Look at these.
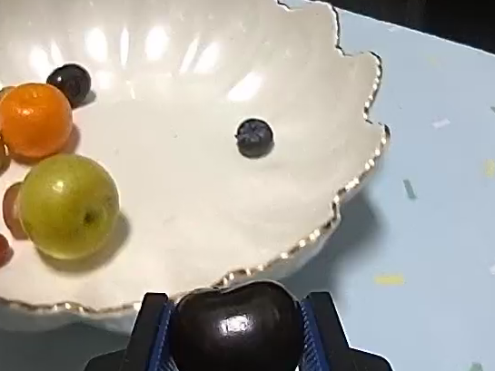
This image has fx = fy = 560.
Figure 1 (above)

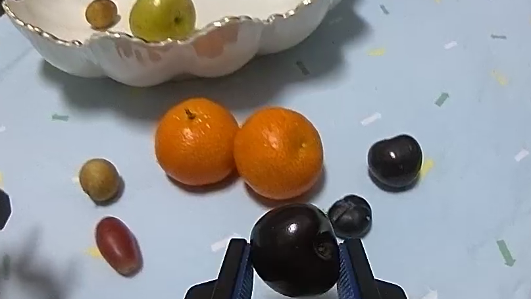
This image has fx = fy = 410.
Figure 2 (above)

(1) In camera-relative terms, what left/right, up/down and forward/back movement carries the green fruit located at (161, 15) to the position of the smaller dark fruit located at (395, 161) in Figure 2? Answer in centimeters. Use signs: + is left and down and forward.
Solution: -13.7, +9.3, -5.3
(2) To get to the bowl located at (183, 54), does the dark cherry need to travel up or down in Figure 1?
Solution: up
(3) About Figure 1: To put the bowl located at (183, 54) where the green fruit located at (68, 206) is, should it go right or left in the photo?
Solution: left
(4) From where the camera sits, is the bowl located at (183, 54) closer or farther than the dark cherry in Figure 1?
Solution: farther
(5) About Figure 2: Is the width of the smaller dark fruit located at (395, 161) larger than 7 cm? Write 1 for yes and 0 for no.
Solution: 0
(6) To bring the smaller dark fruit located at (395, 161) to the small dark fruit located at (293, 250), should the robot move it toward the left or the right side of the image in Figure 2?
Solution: left
